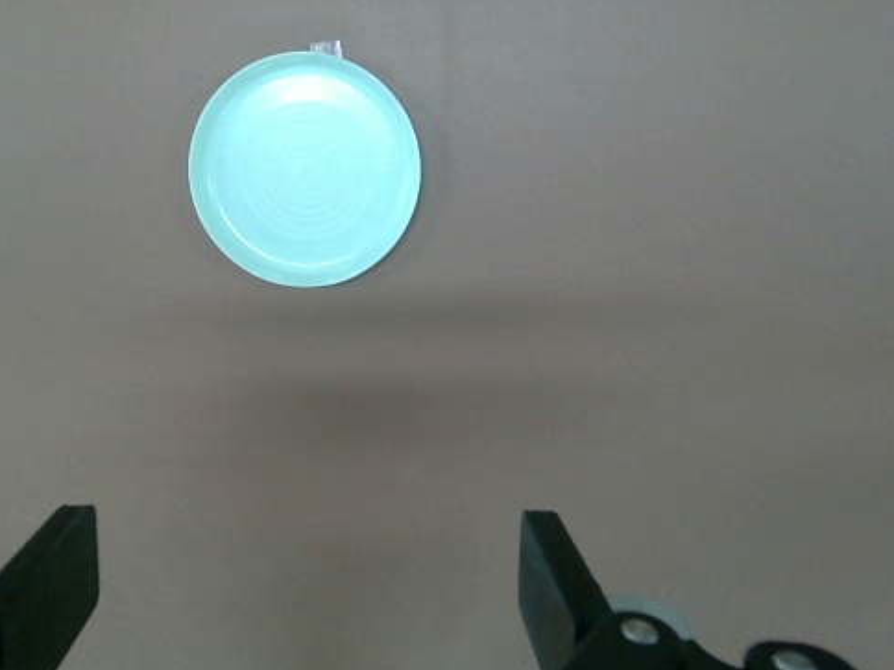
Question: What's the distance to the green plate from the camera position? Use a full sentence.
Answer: Relative to the camera, the green plate sits at a depth of 0.582 metres.

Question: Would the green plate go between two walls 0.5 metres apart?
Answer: Yes

